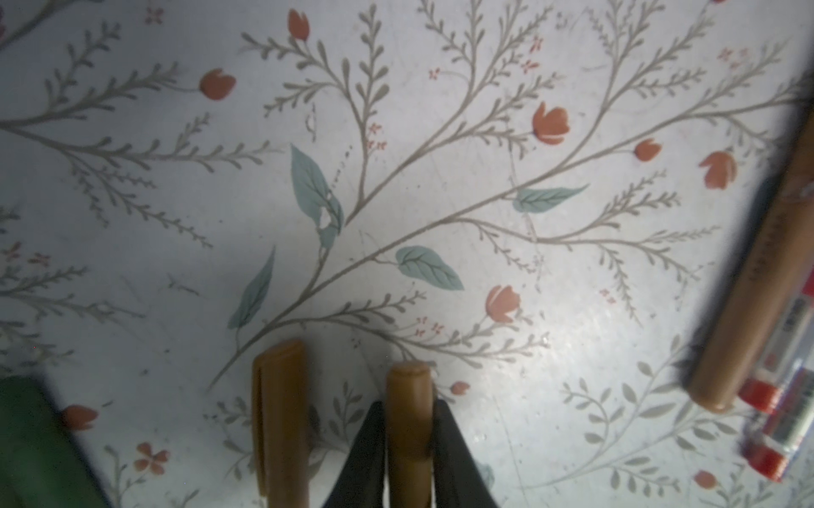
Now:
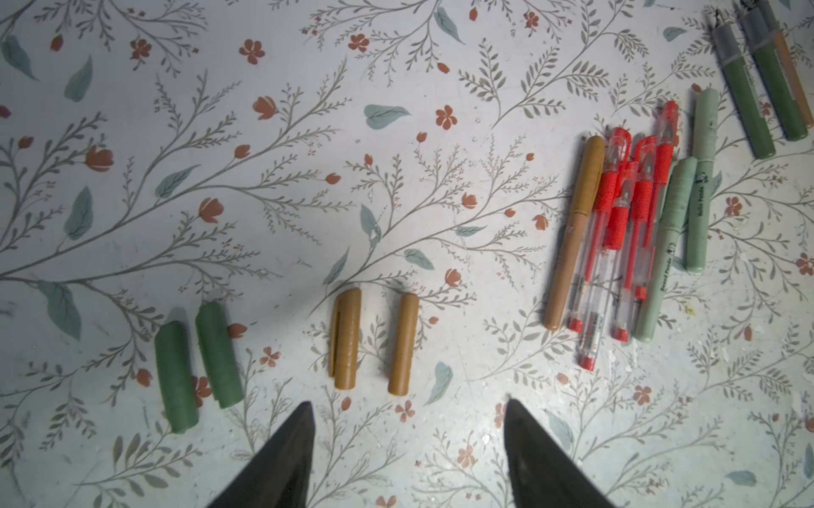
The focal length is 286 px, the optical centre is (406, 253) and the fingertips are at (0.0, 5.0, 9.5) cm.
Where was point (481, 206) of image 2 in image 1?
[579, 139]
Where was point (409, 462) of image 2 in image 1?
out of view
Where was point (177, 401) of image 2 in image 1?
out of view
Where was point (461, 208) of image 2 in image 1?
[529, 143]
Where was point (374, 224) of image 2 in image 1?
[326, 194]
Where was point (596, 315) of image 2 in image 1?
[810, 376]
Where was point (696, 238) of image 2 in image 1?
out of view
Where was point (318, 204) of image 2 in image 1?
[192, 152]
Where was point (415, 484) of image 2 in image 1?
out of view
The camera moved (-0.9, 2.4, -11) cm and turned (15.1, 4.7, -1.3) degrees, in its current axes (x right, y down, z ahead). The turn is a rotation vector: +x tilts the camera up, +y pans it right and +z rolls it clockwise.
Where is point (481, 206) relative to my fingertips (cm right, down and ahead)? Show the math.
Same point in image 1: (579, 139)
Lens distortion: small
With the camera's turn undone = (579, 139) rotated by (-15.1, -4.7, 1.3) degrees = (540, 226)
Disparity in x = 540 - 481 = 59 px
Pixels from centre = 540 - 406 = 134 px
Depth = (focal length × move right - pixels from centre × move ahead) / disparity = (286 × (-0.9) - 134 × (-11)) / 59 = (-257.4 - (-1474)) / 59 = 1216.6 / 59 = 20.6 cm
Right of the camera ≈ 5.4 cm
Down from the camera ≈ -3.2 cm
From the fingertips = (right, down, depth) - fingertips = (5.4, -3.2, 20.6) - (0.0, 5.0, 9.5) = (5.4, -8.2, 11.1) cm
Between the fingers? no
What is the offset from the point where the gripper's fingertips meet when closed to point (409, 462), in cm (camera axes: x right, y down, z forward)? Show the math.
Same point in image 1: out of view, so can't triangulate
Depth ≈ 18.2 cm
Right of the camera ≈ 0.2 cm
Down from the camera ≈ 12.5 cm
From the fingertips = (right, down, depth) - fingertips = (0.2, 12.5, 18.2) - (0.0, 5.0, 9.5) = (0.2, 7.5, 8.7) cm
Between the fingers? no
